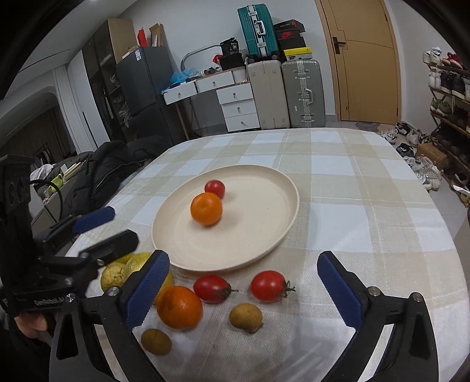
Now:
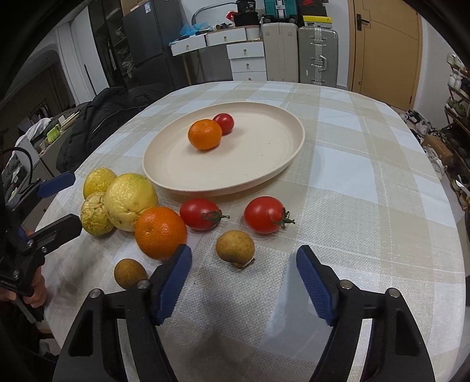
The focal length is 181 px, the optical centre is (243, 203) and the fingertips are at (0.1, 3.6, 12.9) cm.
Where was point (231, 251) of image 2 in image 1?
[242, 322]
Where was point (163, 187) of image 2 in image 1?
[175, 265]
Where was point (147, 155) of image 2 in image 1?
[155, 230]
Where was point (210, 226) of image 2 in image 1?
[222, 299]
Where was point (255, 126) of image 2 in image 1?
[253, 191]
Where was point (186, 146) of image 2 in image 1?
[190, 220]
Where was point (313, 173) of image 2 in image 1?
[311, 235]
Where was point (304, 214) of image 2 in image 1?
[304, 278]
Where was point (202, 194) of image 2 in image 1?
[212, 272]
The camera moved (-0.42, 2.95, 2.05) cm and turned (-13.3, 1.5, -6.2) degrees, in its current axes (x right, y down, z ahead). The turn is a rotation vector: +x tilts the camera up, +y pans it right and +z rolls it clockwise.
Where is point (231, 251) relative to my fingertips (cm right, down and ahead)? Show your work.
In image 1: (242, 322)
Lens distortion: too large to triangulate
Depth ~ 11.0 cm
Right of the camera = (x - centre x) * depth / focal length = (231 - 243) * 11.0 / 181 = -0.7 cm
Down from the camera = (y - centre y) * depth / focal length = (251 - 203) * 11.0 / 181 = 2.9 cm
Offset = (right, down, depth) - fingertips = (-0.7, 2.9, 11.0) - (0.1, 3.6, 12.9) = (-0.8, -0.7, -1.9) cm
Between the fingers? maybe
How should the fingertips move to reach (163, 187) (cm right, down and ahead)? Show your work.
In image 1: (175, 265)
Lens distortion: too large to triangulate
Depth ~ 15.2 cm
Right of the camera ~ -7.2 cm
Down from the camera ~ -1.5 cm
Offset = (right, down, depth) - fingertips = (-7.2, -1.5, 15.2) - (0.1, 3.6, 12.9) = (-7.3, -5.1, 2.3) cm
Between the fingers? no
